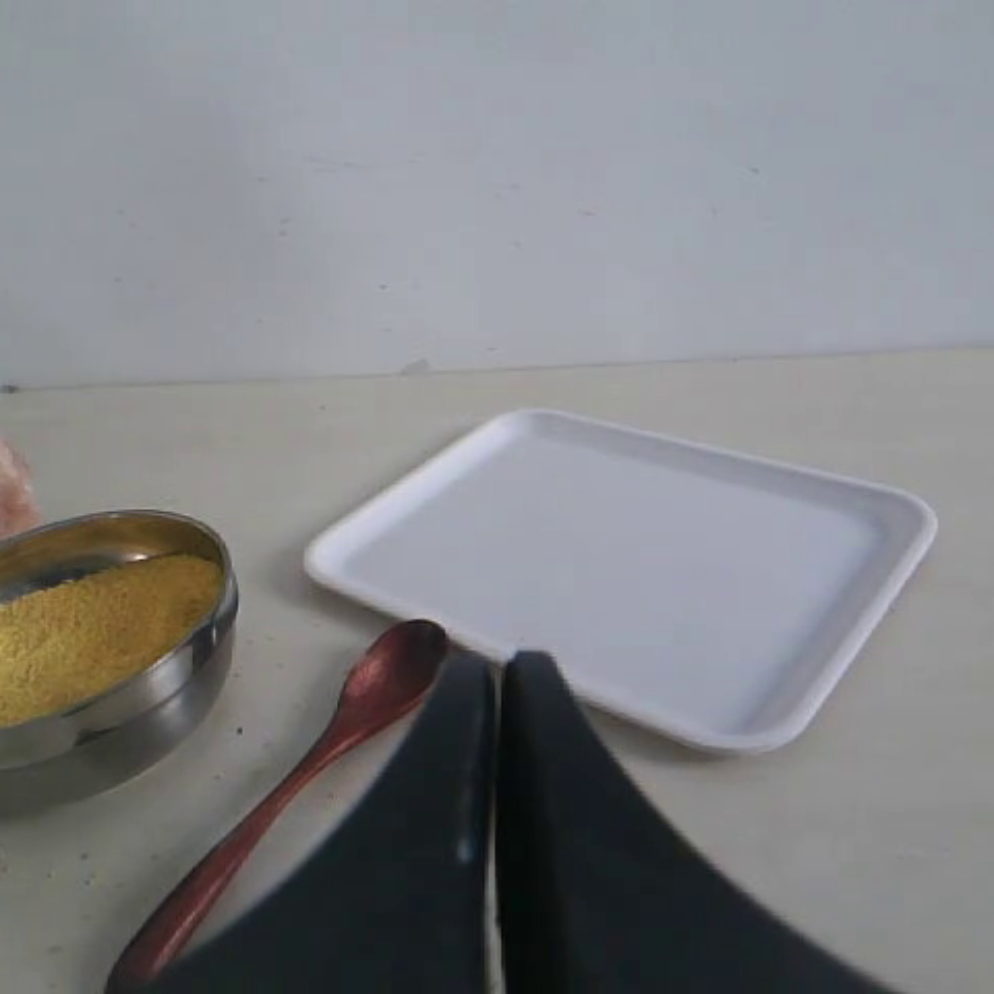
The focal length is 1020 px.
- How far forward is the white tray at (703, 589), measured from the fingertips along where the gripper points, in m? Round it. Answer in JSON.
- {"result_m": 0.31}
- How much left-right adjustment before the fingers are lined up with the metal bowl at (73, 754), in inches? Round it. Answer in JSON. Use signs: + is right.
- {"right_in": -6}
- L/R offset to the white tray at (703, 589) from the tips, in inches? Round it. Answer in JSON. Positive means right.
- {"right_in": 4}
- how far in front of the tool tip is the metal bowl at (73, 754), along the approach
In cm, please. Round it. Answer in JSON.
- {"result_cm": 20}
